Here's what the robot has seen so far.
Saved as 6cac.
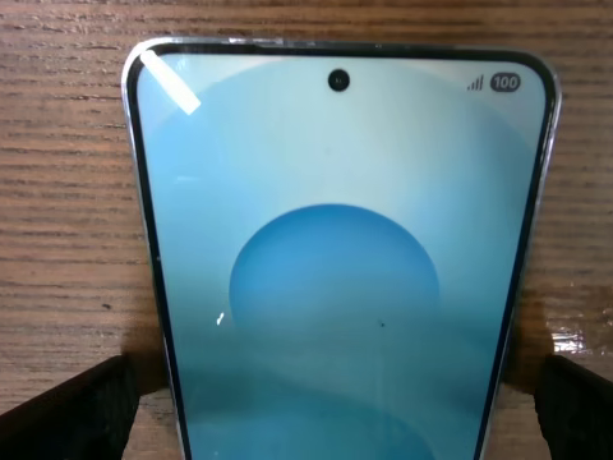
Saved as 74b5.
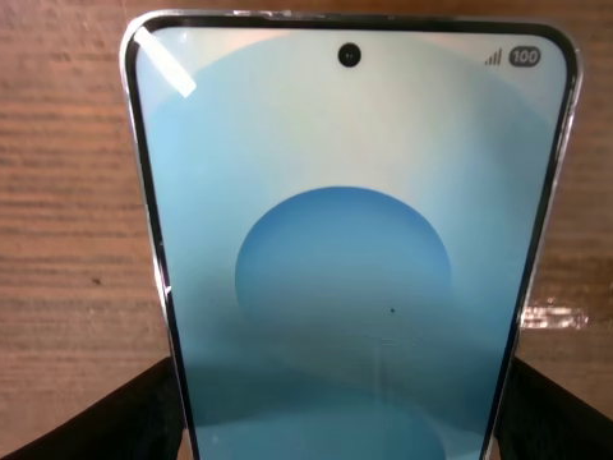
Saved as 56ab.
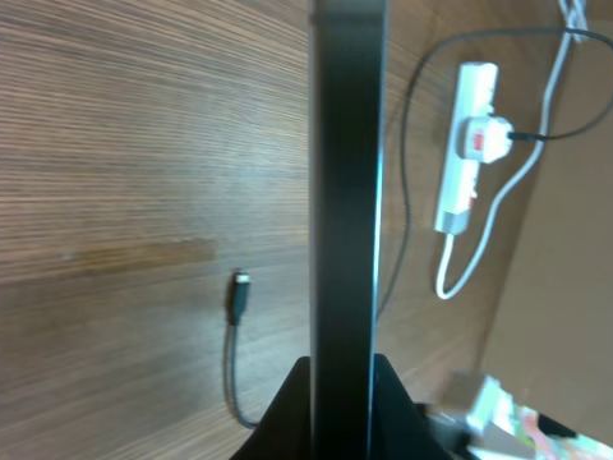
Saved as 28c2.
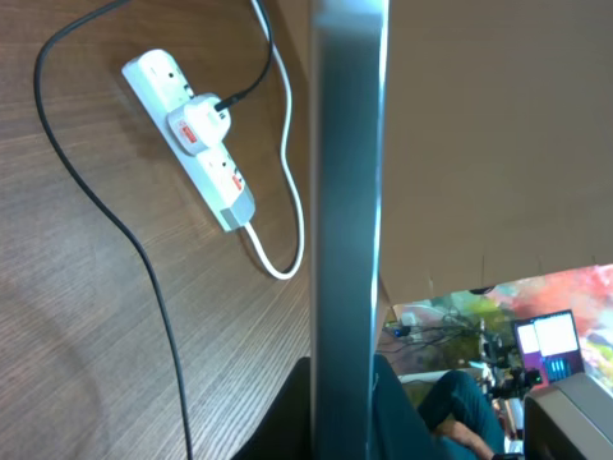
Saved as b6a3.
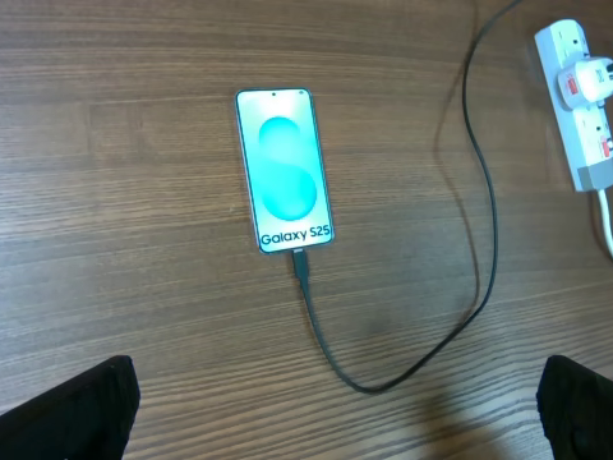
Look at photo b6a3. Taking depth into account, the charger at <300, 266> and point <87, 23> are 266 mm apart.
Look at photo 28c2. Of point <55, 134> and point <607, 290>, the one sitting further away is point <607, 290>.
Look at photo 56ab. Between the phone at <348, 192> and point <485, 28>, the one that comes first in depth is the phone at <348, 192>.
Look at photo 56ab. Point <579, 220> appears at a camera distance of 760 mm.
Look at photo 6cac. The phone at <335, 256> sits 77 mm from the camera.
